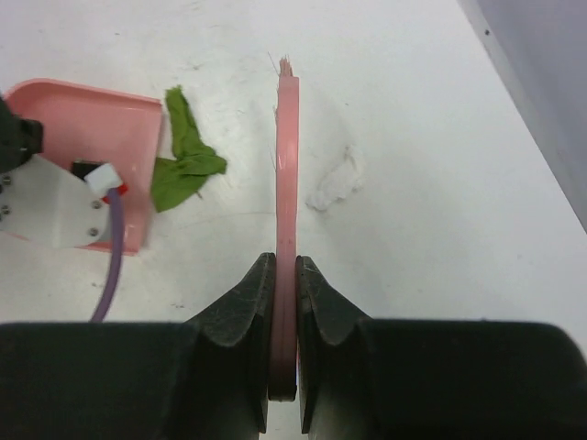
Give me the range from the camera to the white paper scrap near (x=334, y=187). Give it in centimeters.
38.0 centimeters
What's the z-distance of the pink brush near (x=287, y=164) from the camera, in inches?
6.0 inches
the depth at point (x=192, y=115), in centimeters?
35.3 centimeters
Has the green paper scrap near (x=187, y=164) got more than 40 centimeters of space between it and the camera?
nope
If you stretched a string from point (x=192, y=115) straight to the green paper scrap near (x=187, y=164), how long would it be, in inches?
1.9 inches
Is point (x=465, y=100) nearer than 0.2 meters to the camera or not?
nope
